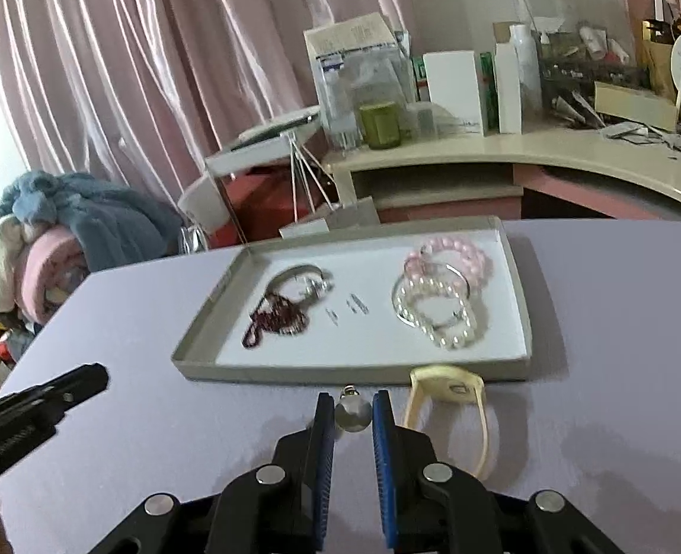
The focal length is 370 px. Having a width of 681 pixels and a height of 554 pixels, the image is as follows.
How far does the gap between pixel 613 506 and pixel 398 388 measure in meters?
0.169

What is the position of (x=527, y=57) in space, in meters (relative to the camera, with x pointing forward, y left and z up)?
(0.684, -0.439, 0.544)

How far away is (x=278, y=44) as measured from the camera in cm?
86.1

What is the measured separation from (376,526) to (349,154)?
2.242 ft

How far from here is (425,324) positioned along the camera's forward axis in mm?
283

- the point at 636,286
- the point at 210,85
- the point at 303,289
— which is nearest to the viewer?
the point at 636,286

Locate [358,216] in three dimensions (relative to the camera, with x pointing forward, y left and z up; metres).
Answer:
(0.719, -0.036, 0.120)

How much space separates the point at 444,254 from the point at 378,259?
70 mm

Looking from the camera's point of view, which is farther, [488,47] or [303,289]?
[488,47]

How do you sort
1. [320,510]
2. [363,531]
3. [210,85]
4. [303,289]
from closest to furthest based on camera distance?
[320,510]
[363,531]
[303,289]
[210,85]

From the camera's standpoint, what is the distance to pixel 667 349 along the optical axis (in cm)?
19.4

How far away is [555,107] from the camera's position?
2.267ft

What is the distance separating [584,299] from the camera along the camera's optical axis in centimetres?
26.2

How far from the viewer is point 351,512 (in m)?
0.183

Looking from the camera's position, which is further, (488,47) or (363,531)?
(488,47)

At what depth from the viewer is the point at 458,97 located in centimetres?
65.4

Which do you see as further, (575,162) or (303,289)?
(575,162)

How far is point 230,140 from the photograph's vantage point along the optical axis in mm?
1038

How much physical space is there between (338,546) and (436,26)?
3.588ft

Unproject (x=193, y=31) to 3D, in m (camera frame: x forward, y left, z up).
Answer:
(0.843, 0.437, 0.740)

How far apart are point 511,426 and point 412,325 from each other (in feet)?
0.391

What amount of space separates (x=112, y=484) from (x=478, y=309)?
350mm

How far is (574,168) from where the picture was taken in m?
0.536
